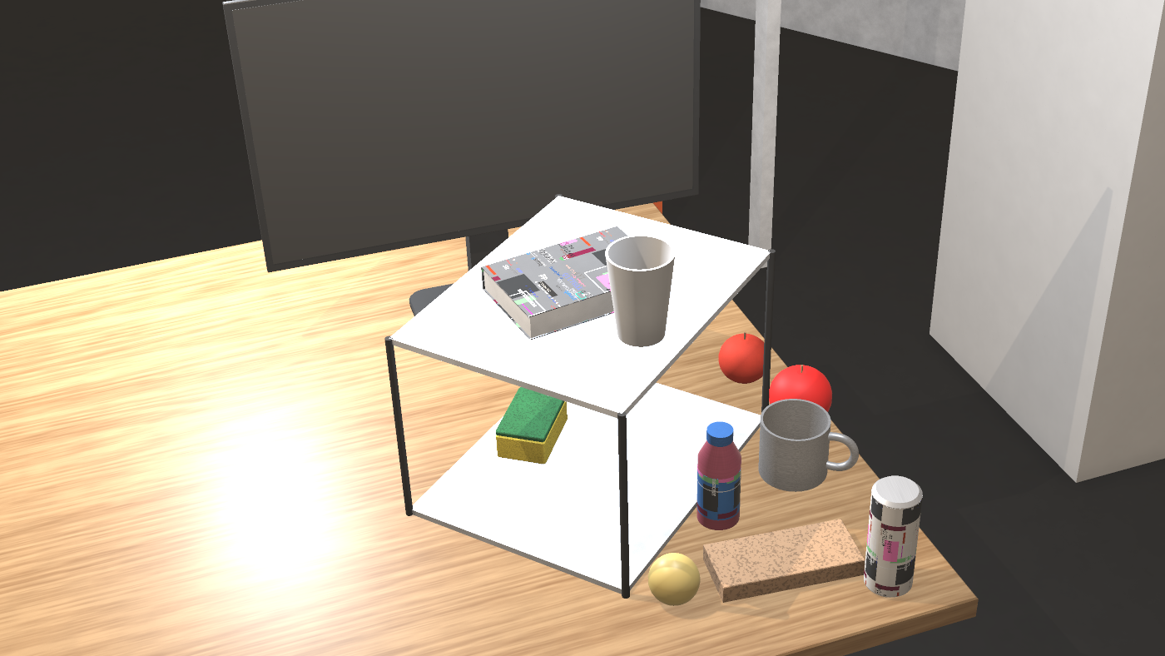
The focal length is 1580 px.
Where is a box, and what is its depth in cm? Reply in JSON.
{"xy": [783, 560], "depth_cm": 174.7}
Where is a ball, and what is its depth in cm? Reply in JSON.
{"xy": [674, 578], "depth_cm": 169.2}
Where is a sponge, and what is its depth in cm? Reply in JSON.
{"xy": [531, 426], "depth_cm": 192.3}
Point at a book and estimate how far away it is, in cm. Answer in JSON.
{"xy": [554, 284], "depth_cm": 175.4}
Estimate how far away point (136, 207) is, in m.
4.238
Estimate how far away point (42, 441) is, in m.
2.008
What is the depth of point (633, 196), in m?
2.183
